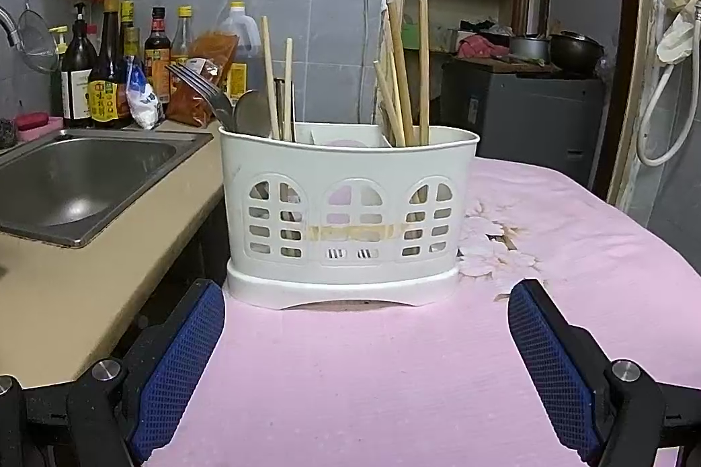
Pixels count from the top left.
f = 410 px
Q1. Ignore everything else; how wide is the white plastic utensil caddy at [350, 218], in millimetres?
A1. Somewhere near 171 millimetres.

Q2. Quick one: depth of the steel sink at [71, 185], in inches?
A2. Roughly 25.7 inches from the viewpoint.

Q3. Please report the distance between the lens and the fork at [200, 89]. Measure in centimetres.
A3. The fork at [200, 89] sits about 27.9 centimetres away.

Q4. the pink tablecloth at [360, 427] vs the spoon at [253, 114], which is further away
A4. The spoon.

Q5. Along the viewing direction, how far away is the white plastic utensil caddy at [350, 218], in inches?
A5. I'd estimate 10.8 inches.

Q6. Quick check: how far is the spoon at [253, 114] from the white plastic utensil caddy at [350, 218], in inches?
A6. I'd say 4.0 inches.

